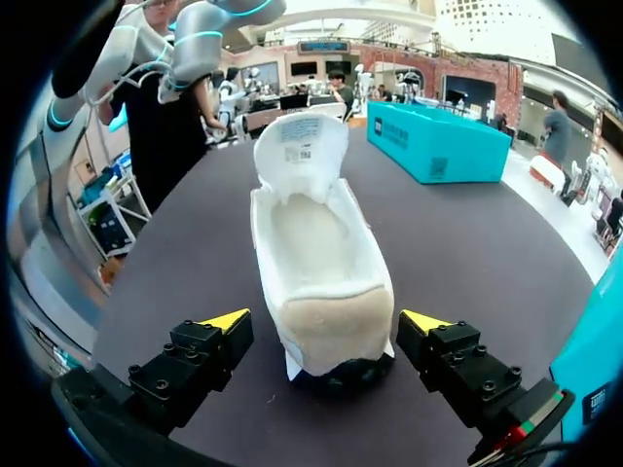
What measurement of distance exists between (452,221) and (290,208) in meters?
0.273

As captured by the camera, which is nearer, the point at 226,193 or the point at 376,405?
the point at 376,405

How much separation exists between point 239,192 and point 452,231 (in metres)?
0.412

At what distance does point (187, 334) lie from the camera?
2.47 inches

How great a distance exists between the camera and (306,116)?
0.131 meters

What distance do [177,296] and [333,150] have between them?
0.848 ft

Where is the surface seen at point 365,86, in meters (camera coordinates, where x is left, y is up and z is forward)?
(-1.014, 3.915, 4.102)

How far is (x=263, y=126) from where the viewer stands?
2017 millimetres

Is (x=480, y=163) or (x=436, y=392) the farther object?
(x=480, y=163)

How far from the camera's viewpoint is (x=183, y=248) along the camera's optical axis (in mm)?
282

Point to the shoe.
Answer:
(316,253)

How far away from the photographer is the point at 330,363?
0.305ft

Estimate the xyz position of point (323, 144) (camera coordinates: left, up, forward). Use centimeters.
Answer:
(0.2, 7.3, 14.5)

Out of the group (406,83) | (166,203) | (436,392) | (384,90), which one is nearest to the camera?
(436,392)

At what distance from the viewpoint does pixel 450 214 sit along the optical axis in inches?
12.03

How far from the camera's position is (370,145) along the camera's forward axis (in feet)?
1.957

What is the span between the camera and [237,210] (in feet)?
1.153

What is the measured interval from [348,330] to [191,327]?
0.231 ft
